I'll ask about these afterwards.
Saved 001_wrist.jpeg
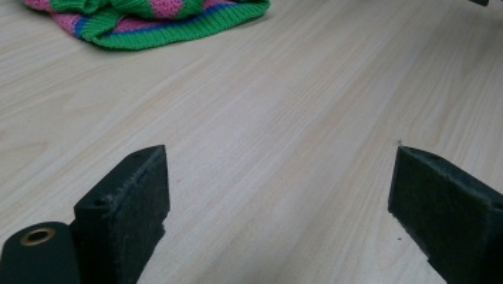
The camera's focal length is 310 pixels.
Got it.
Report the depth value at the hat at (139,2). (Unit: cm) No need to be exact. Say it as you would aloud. twenty-two centimetres
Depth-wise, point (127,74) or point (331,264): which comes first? point (331,264)
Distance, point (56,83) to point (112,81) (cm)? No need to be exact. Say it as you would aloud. three centimetres
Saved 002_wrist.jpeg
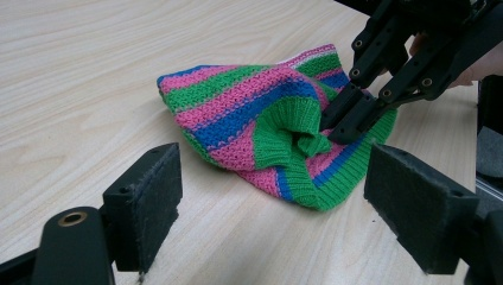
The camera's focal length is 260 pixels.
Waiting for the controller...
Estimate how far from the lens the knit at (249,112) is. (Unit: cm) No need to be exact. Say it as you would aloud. sixteen centimetres
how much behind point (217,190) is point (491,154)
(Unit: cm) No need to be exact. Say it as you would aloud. one hundred seven centimetres
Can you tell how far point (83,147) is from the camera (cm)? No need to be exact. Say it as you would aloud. sixteen centimetres
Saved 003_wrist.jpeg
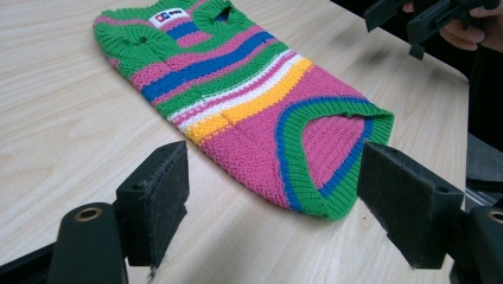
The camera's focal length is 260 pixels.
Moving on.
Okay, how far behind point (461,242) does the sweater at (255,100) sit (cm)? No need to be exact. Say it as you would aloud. fifteen centimetres
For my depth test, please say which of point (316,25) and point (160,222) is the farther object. point (316,25)
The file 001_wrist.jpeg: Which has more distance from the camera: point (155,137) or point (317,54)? point (317,54)
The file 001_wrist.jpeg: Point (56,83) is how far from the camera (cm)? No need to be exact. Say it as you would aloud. nineteen centimetres
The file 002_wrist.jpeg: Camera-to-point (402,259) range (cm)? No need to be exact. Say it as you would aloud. fifteen centimetres
